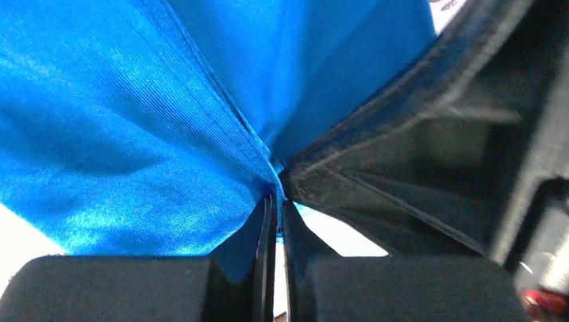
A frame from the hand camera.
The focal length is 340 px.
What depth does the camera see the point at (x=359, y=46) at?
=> 0.131 m
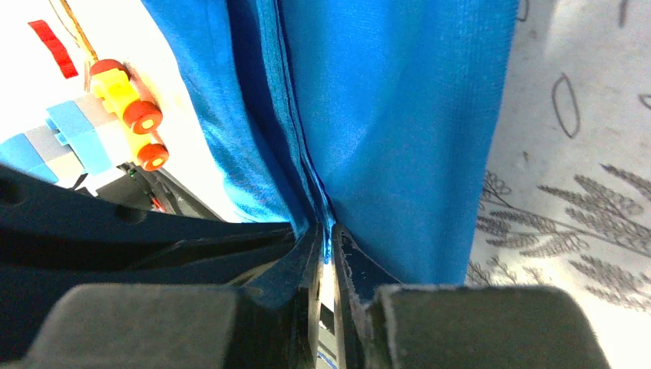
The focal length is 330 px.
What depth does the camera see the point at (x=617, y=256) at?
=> 0.074 m
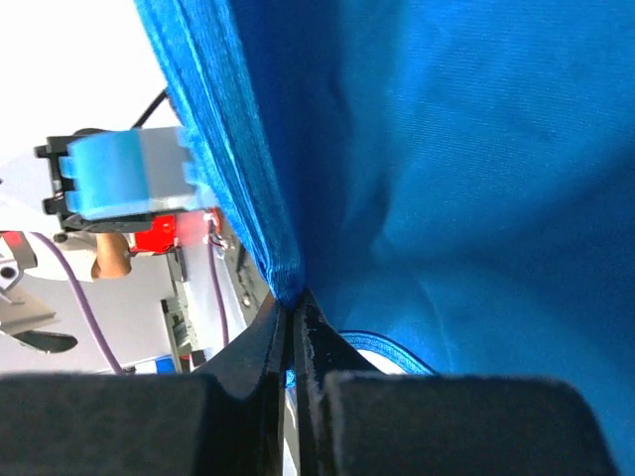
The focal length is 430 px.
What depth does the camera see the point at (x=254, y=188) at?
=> 0.118 m
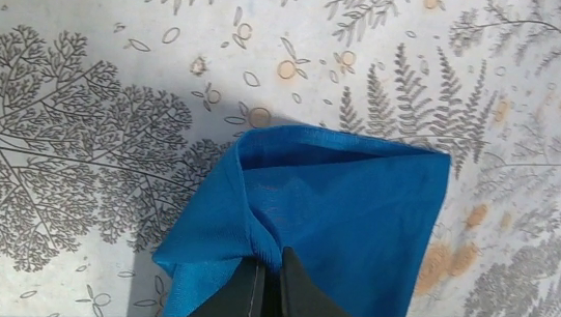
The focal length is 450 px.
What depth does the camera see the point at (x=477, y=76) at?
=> 0.269 m
